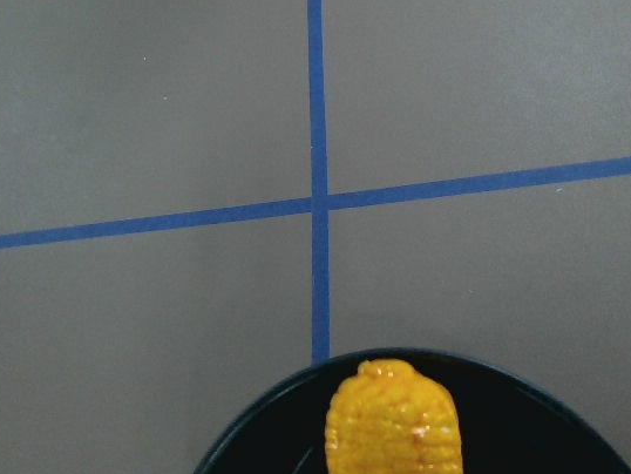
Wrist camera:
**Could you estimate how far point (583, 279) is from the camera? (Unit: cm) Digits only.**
26.9

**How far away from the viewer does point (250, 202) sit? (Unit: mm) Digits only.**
337

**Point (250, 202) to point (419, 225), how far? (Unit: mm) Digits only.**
106

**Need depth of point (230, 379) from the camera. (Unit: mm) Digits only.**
301

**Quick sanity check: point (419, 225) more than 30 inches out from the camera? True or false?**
false

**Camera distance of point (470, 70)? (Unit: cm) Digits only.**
32.8

